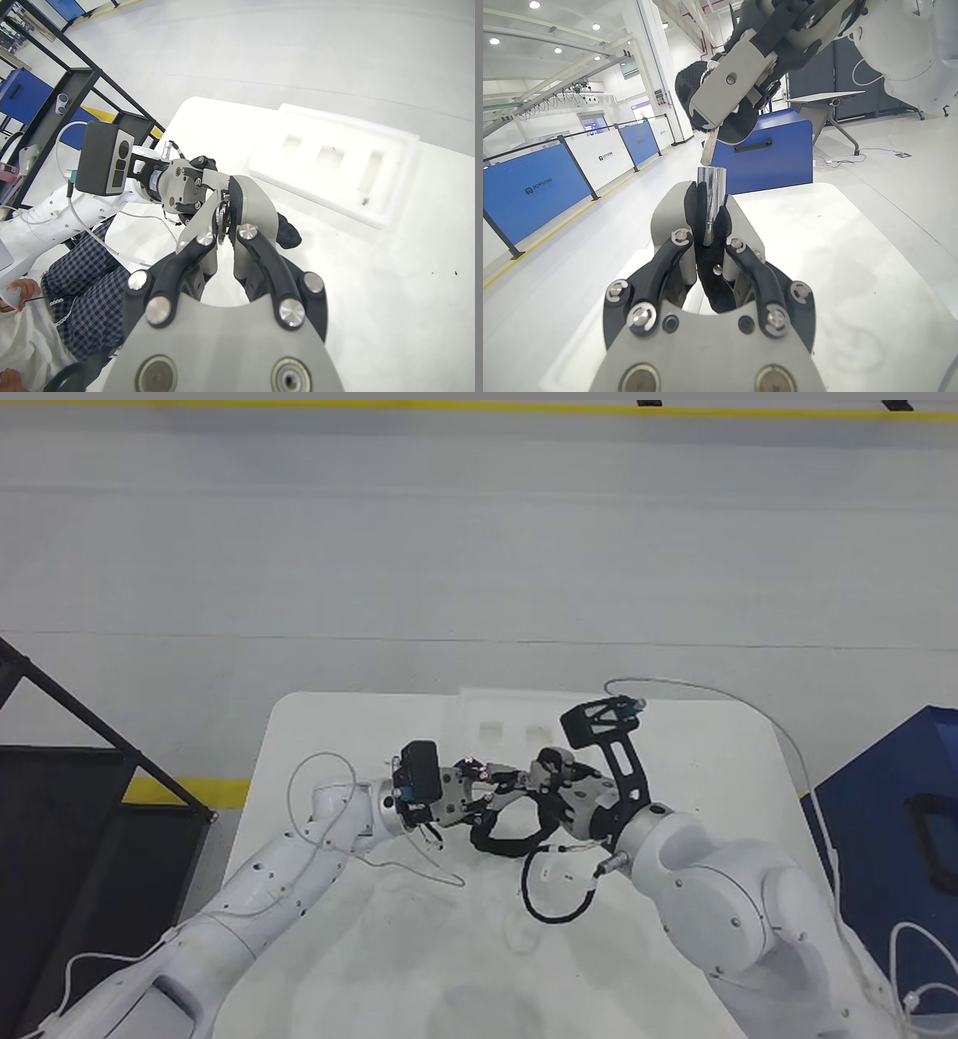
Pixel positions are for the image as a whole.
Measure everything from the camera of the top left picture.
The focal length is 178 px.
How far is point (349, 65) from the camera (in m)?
1.16
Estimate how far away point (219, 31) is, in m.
1.75
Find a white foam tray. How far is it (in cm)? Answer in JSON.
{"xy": [266, 163], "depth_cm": 42.7}
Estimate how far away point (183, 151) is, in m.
0.57
